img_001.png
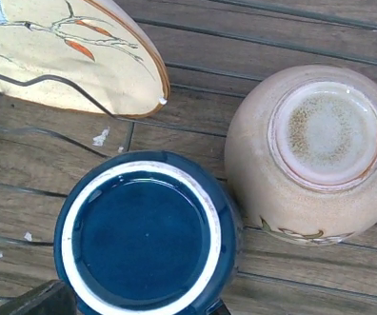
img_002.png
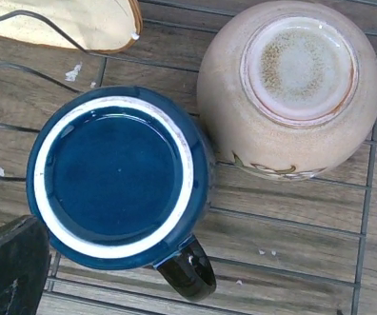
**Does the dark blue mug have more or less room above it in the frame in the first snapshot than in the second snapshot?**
More.

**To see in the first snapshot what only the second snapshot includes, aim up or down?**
Down.

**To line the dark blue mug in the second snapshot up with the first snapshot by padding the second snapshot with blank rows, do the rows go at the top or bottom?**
Top.

